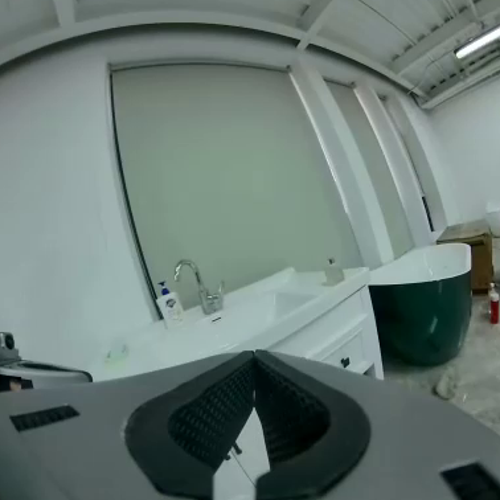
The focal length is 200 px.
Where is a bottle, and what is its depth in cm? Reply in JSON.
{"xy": [168, 300], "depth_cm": 79.6}
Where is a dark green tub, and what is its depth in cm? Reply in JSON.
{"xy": [421, 294], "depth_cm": 73.1}
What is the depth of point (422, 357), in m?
0.916
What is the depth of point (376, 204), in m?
1.539
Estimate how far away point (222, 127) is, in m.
1.252
